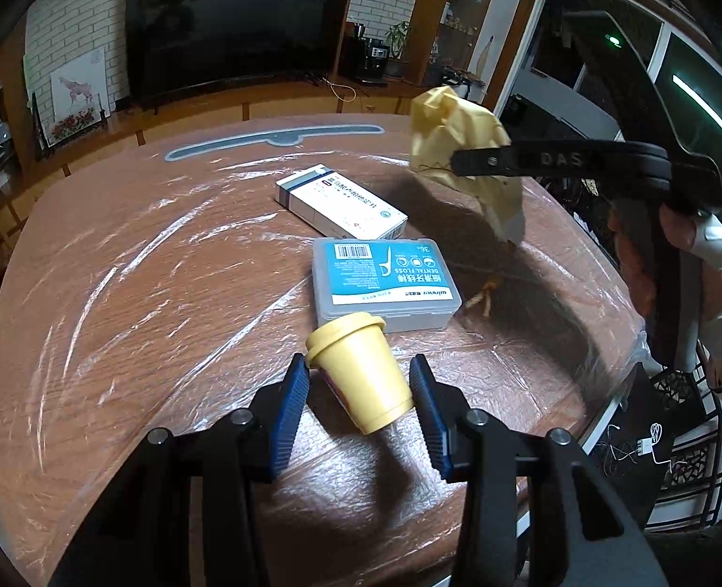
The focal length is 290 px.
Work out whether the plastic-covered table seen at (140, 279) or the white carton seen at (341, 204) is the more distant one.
The white carton.

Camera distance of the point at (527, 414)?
~145 mm.

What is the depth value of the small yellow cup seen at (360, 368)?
~97 mm.

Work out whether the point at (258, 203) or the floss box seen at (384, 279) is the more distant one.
The point at (258, 203).

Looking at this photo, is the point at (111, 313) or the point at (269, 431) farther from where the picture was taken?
The point at (111, 313).

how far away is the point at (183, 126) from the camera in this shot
~1051 mm.

